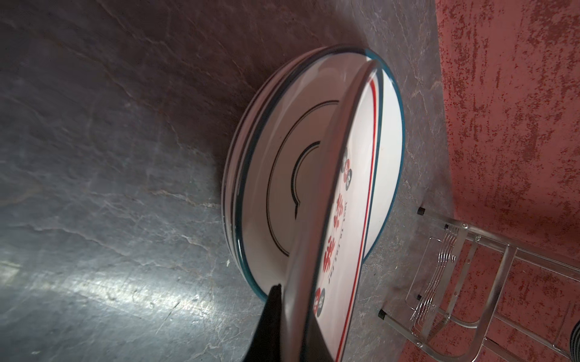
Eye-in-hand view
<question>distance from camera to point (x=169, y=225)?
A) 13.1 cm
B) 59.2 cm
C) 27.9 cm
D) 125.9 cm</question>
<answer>A)</answer>
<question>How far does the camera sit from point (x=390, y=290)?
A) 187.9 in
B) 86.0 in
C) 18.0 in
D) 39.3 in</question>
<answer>C)</answer>
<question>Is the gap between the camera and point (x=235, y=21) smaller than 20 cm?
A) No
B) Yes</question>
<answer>B)</answer>
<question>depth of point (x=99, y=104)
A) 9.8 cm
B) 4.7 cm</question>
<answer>A)</answer>
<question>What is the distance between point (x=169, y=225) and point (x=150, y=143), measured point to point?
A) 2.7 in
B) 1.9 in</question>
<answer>B)</answer>
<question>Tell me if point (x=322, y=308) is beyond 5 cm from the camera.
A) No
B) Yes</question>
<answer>B)</answer>
